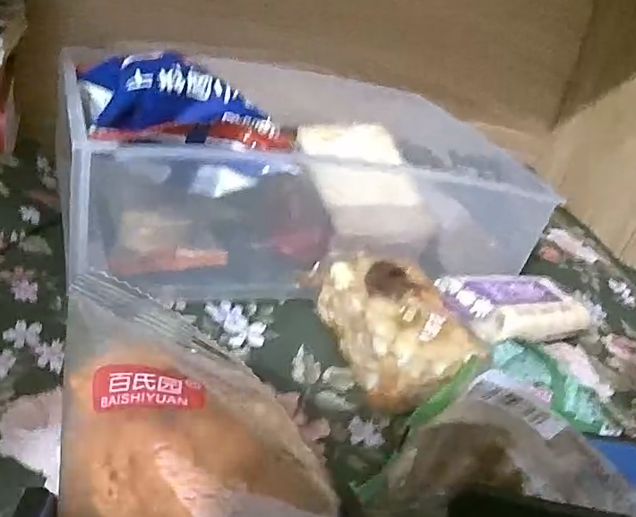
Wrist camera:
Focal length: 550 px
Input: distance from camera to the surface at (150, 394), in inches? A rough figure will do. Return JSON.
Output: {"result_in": 4}
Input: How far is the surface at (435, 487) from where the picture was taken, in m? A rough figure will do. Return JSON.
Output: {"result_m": 0.14}
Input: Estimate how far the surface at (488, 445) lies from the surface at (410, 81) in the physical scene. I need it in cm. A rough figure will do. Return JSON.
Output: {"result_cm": 39}
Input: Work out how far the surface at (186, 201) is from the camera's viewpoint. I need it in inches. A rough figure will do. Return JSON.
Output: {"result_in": 8}
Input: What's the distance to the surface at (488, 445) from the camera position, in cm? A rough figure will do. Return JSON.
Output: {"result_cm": 14}
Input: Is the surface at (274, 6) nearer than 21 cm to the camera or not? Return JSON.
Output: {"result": false}
